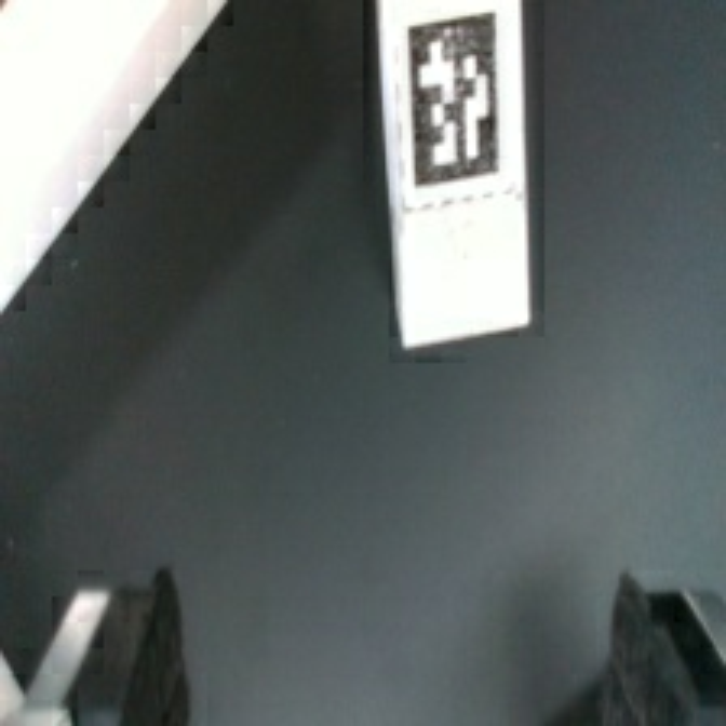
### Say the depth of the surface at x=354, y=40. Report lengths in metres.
0.144 meters

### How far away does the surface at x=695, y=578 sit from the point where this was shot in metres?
0.166 meters

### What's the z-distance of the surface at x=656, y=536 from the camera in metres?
0.164 meters

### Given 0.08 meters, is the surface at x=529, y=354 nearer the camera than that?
no

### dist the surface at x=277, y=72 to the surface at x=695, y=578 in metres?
0.158 meters

